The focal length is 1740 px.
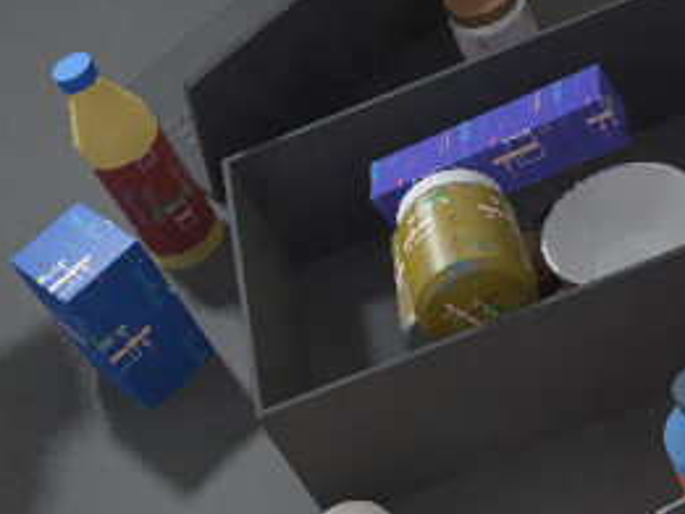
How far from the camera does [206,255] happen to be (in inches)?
55.50

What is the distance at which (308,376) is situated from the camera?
1.254m

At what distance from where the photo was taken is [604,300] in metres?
1.062

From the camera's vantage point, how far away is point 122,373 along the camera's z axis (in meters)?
1.282

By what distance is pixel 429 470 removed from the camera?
45.02 inches

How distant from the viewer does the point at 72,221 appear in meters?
1.292

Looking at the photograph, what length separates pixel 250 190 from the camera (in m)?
1.299

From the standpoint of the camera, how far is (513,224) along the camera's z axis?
43.75 inches
